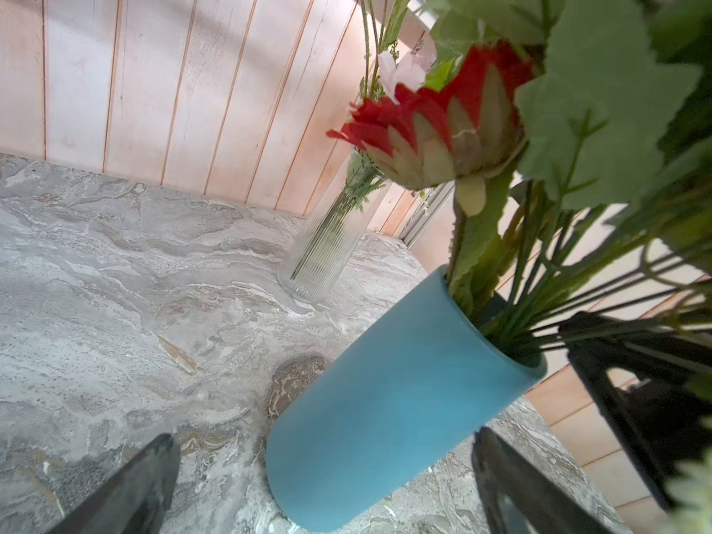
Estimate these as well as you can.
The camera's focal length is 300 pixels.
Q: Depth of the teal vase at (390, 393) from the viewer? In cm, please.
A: Roughly 17.7 cm.
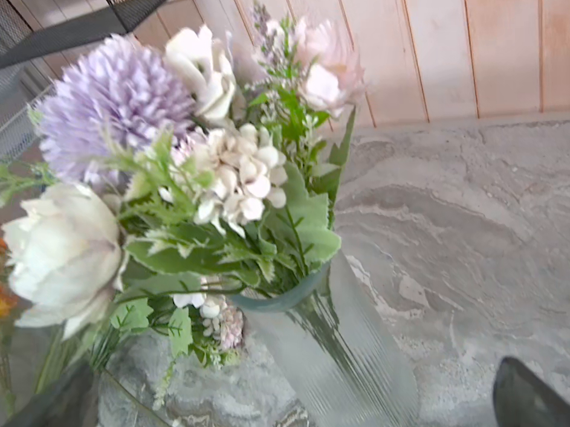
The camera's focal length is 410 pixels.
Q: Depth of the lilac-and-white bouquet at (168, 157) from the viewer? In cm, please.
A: Roughly 13.4 cm.
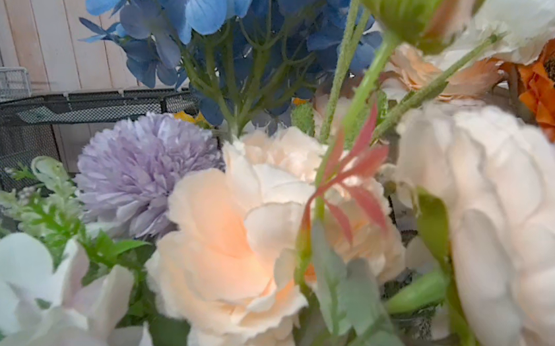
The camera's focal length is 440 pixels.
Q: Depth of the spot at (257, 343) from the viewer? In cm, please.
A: Roughly 11.1 cm.
